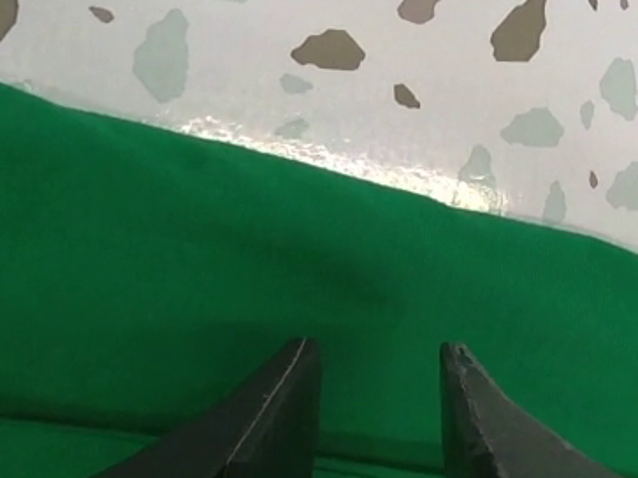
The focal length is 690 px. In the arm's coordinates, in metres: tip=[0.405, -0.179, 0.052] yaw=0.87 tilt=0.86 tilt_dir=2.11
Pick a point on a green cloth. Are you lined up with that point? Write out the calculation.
Green cloth: at (65, 276)
Spot straight below the gripper: (339, 333)
Offset right in the image ≈ -0.064 m
Offset up in the image ≈ 0.015 m
Image right, in the arm's axes = (cos(yaw), sin(yaw)) = (cos(0.87), sin(0.87)) = (0.645, 0.764)
Image up, in the arm's axes = (-sin(yaw), cos(yaw)) = (-0.764, 0.645)
Move = offset right · image right + offset up · image up = -0.064 · (0.645, 0.764) + 0.015 · (-0.764, 0.645) = (-0.053, -0.039) m
Target = tip + move = (0.405, -0.179) + (-0.053, -0.039) = (0.352, -0.218) m
Length of the move = √((-0.053)² + (-0.039)²) = 0.066 m
Lined up (within 0.02 m)? 0.066 ≥ 0.02, so no
